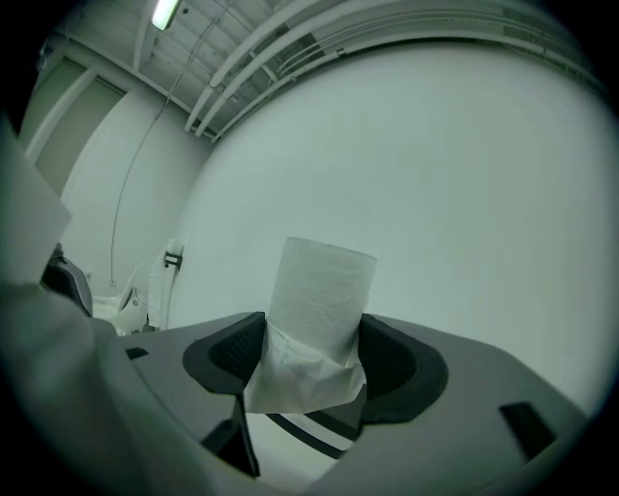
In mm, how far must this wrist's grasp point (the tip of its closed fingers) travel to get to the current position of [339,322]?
39

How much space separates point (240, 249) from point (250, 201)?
0.556 ft

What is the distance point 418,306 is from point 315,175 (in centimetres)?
34.3

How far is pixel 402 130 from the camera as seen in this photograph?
0.835ft

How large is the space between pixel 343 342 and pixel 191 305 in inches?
29.67

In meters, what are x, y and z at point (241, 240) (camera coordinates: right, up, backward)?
(-0.214, 0.015, -0.429)

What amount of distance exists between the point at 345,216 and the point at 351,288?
0.213 metres

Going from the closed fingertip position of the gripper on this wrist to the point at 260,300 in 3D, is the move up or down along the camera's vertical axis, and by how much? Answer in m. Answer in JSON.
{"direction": "down", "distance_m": 0.075}

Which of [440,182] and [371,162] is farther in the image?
[371,162]

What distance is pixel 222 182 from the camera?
0.738 meters

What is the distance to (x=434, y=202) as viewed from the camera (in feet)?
0.630

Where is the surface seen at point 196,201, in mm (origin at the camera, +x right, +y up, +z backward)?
(-940, 360, -1009)

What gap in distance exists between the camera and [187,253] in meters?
0.760

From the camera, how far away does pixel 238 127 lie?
1.215 m

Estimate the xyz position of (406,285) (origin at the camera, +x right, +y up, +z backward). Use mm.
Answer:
(140, -58, -186)

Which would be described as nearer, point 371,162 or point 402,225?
point 402,225

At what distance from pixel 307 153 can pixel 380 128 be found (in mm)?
215

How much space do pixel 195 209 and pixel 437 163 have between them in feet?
4.423

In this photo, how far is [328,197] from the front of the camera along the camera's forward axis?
0.305 m

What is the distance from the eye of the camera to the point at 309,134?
429 mm

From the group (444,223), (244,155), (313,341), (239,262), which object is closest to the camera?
(313,341)

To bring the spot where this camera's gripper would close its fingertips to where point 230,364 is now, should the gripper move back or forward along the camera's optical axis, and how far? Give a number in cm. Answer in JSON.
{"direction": "back", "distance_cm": 5.5}

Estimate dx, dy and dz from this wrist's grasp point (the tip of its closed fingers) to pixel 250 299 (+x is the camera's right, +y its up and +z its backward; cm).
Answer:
(-13.8, -8.0, -22.6)

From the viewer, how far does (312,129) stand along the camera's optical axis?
0.430m

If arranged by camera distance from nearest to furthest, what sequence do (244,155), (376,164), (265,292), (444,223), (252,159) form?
(444,223)
(376,164)
(265,292)
(252,159)
(244,155)

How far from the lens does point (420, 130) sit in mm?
232
